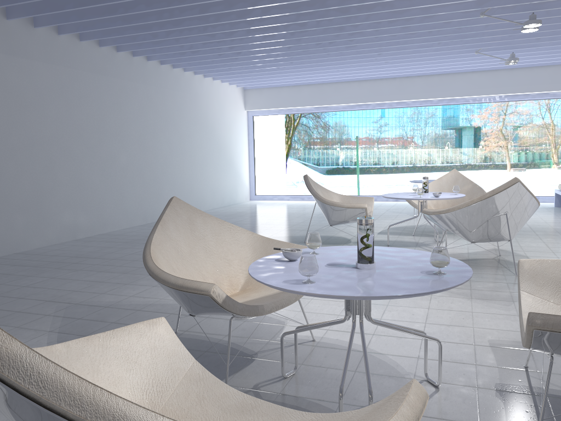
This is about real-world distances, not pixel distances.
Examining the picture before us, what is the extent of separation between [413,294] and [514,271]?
2860 millimetres

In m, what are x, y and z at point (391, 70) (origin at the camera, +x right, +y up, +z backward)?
(2.03, 2.54, -8.84)

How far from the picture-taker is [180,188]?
829cm

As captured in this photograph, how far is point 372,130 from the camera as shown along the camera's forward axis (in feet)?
37.9

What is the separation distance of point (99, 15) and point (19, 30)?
0.94m

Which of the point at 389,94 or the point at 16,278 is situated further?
the point at 389,94

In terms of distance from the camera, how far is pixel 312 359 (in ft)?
7.50

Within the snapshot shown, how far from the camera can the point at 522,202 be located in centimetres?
381

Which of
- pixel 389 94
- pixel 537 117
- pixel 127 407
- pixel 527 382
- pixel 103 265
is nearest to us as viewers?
pixel 127 407

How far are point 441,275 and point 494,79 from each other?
27.7 ft

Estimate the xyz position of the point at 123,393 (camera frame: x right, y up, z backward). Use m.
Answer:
(-0.40, -0.47, -1.25)

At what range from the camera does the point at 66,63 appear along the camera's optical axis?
586 cm

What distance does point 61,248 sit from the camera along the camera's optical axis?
5.46m

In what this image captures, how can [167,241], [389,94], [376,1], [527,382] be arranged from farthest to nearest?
[389,94] → [376,1] → [167,241] → [527,382]

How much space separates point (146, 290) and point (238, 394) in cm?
242

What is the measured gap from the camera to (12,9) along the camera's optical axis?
5.05 metres

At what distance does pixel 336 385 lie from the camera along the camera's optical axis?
2029 millimetres

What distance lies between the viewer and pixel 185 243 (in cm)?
249

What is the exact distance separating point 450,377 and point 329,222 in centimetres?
315

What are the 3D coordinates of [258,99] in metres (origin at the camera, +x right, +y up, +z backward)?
(-0.47, 2.41, -10.57)

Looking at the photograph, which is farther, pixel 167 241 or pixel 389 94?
pixel 389 94

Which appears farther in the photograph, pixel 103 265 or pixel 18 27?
pixel 18 27

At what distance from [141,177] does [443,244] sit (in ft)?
14.6
